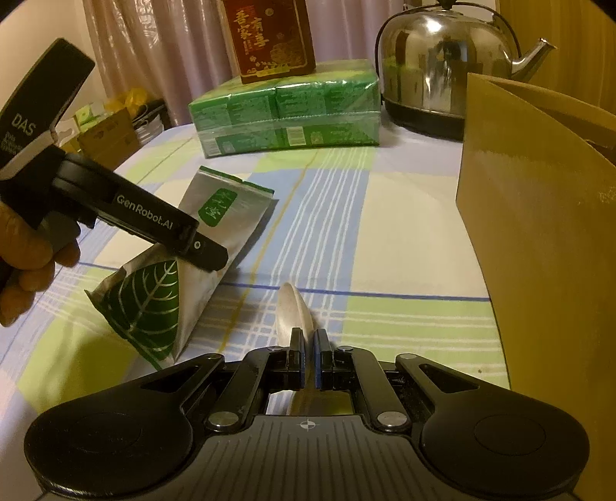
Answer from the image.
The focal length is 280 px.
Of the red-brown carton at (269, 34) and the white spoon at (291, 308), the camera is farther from the red-brown carton.
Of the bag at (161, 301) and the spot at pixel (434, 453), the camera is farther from the bag at (161, 301).
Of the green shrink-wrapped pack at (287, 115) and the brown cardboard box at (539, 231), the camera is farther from the green shrink-wrapped pack.
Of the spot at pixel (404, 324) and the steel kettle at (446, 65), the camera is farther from the steel kettle at (446, 65).
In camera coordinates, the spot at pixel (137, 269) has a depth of 17 centimeters.
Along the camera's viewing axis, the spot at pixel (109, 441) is 4 centimeters out.
